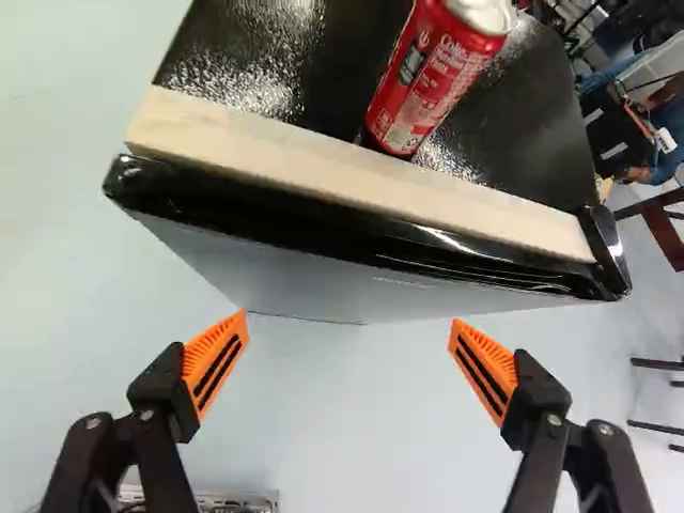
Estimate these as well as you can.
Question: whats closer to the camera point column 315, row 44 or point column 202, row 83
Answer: Point column 202, row 83.

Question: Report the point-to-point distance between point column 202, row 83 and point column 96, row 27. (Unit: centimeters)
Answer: 146.1 centimeters.

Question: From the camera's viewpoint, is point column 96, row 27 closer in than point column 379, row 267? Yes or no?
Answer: No.

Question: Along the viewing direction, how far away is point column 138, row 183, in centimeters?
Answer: 17.2 centimeters.

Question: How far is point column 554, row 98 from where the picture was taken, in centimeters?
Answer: 33.1 centimeters.

